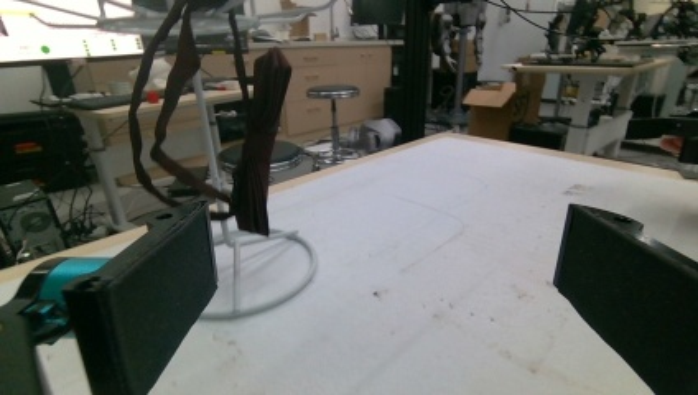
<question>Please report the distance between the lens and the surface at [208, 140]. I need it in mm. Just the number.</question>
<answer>283</answer>
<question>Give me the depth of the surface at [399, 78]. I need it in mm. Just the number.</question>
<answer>3514</answer>
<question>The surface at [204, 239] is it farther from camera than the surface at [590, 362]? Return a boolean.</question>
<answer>False</answer>
